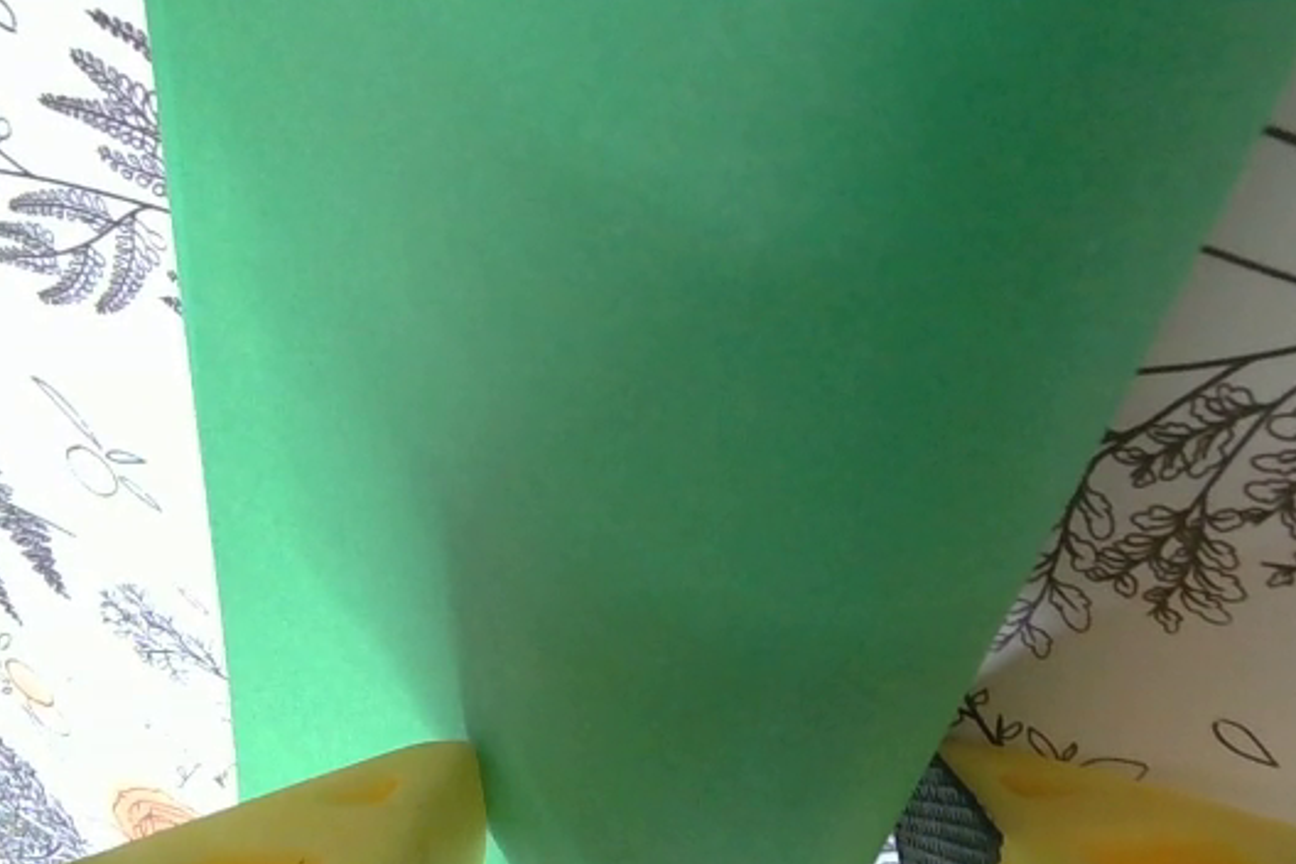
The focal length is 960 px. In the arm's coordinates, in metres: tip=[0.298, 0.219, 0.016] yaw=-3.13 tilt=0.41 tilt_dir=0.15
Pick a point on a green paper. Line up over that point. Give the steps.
Green paper: at (695, 212)
Where the gripper would land: (701, 779)
Gap right in the image ~ 0.001 m
Gap up in the image ~ 0.057 m
Image right, in the arm's axes = (cos(yaw), sin(yaw)) = (cos(-3.13), sin(-3.13)) = (-1.000, -0.012)
Image up, in the arm's axes = (-sin(yaw), cos(yaw)) = (0.012, -1.000)
Move = gap right * image right + gap up * image up = 0.001 * (-1.000, -0.012) + 0.057 * (0.012, -1.000) = (0.000, -0.057) m
Target = tip + move = (0.298, 0.219) + (0.000, -0.057) = (0.298, 0.162) m
Distance to move = sqrt(0.000**2 + (-0.057)**2) = 0.057 m
Lined up already (within 0.02 m)? 0.057 >= 0.02, so no
